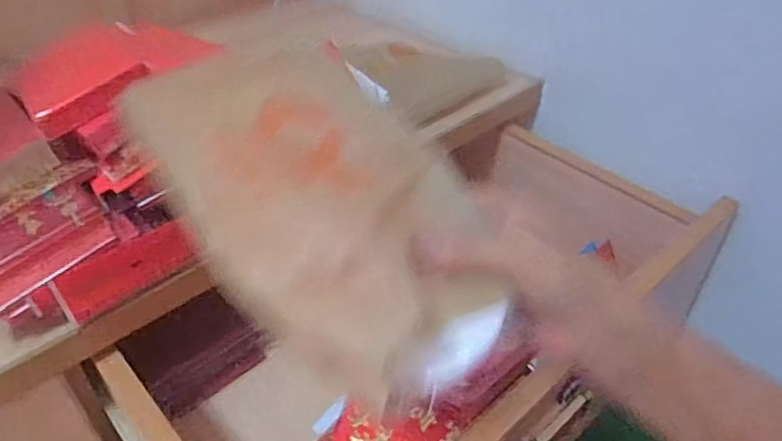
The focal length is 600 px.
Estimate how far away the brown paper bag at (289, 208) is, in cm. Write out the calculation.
Edges: (201, 59), (424, 395)
Real span ≈ 21.1 cm
Span in pixels = sqrt((424 - 201)^2 + (395 - 59)^2) = 403 px
Depth = focal length * real span / span in pixels = 600 * 21.1 / 403 = 31.4 cm
